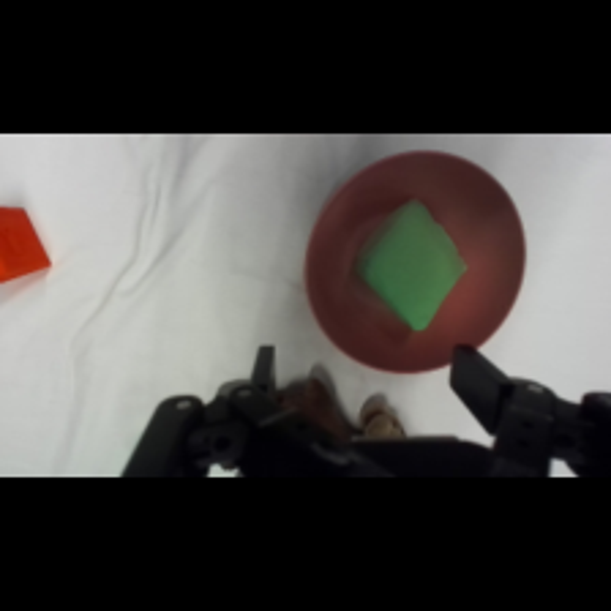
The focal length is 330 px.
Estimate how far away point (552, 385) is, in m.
0.352
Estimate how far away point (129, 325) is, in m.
0.319
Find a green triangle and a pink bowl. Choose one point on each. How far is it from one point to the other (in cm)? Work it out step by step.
Green triangle: at (413, 265), depth ≈ 28.0 cm
Pink bowl: at (339, 312), depth ≈ 30.0 cm
Gap across the image ≈ 7.2 cm
Depth gap = 30.0 − 28.0 = 2.0 cm
Total distance = √(gap across the image² + depth gap²) = √(7.2² + 2.0²) = 7.5 cm
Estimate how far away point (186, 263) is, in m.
0.309
